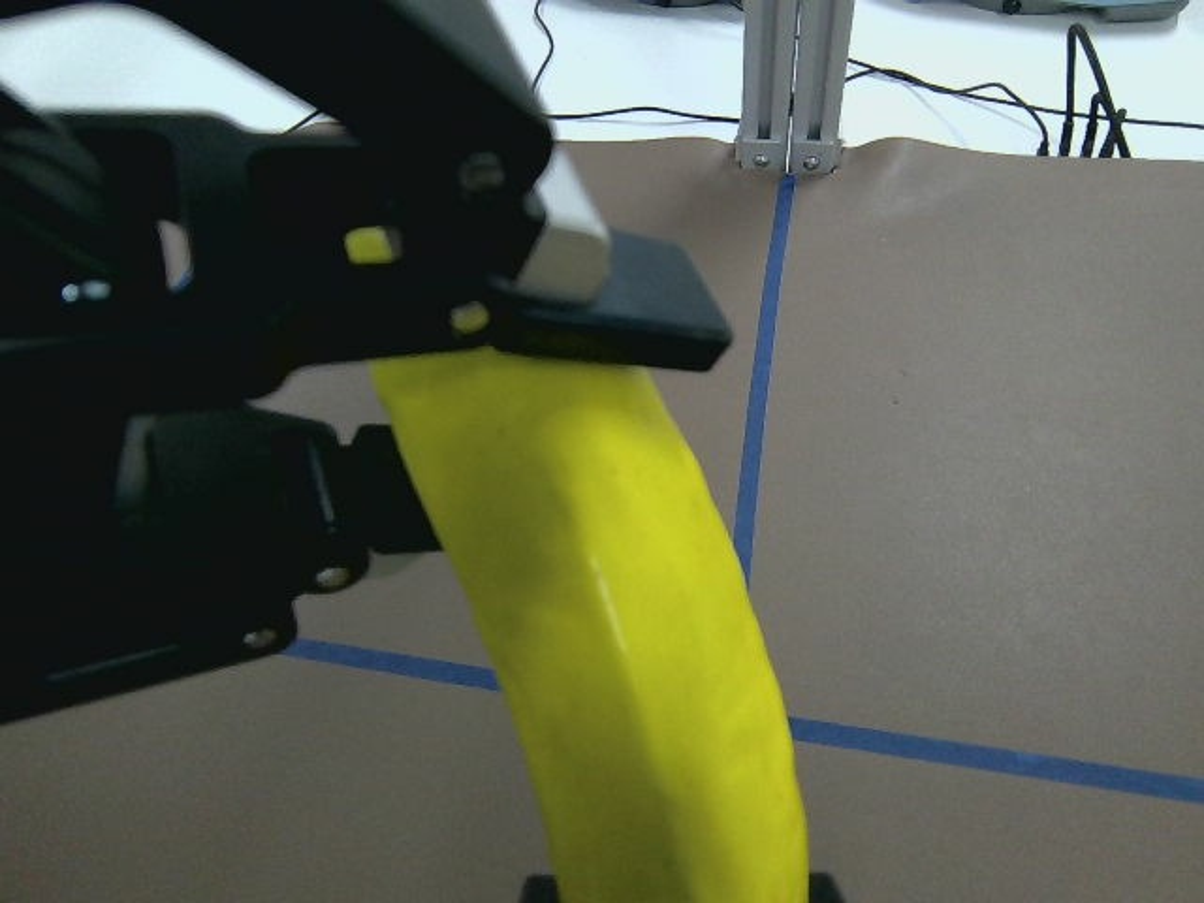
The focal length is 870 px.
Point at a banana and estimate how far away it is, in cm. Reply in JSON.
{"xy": [554, 469], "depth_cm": 12.0}
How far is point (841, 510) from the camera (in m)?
0.441
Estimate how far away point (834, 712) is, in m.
0.385
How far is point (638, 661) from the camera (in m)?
0.116
